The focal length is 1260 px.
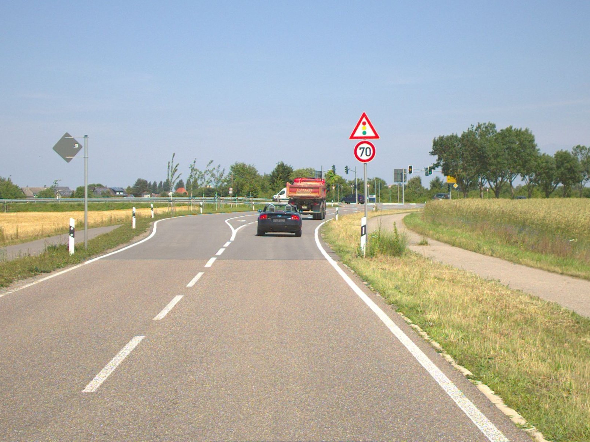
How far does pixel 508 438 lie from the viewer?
26.2 feet

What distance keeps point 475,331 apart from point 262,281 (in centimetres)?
846

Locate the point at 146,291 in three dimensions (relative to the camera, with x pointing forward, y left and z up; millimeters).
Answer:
(19826, 2331, -1103)

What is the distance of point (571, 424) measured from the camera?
847 centimetres

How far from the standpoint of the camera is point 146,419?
28.1ft

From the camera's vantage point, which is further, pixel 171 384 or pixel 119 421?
pixel 171 384

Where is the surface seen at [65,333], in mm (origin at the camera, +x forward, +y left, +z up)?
(13955, 2532, -1236)

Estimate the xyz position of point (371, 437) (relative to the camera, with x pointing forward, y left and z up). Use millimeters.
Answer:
(8020, -485, -1368)

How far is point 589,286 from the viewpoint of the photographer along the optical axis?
2611 cm

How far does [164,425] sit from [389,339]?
5.35 meters

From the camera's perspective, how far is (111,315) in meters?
16.2

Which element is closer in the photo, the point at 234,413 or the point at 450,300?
the point at 234,413

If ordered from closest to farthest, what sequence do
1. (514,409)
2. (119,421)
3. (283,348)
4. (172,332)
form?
(119,421), (514,409), (283,348), (172,332)

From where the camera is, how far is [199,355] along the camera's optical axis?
472 inches

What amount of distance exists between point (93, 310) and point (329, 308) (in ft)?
10.4

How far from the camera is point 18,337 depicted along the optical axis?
13.6 meters

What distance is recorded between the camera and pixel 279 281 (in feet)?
73.8

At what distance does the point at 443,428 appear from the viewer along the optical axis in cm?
832

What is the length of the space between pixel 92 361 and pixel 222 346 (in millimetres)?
1634

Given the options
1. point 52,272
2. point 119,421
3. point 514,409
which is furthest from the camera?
point 52,272

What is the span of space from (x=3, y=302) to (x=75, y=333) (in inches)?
191

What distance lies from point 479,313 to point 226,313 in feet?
10.7

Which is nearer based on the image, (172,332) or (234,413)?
(234,413)
